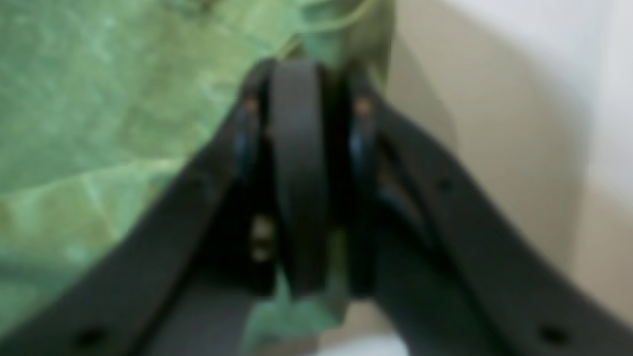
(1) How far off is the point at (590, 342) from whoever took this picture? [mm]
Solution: 58 millimeters.
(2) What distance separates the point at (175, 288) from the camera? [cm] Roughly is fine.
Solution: 7 centimeters.
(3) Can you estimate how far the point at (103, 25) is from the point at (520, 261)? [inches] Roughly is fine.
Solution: 6 inches.
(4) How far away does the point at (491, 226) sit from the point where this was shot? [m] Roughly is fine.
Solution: 0.08 meters.
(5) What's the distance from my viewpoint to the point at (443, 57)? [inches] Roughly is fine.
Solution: 7 inches.
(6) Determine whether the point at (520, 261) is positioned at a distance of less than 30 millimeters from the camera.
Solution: No.
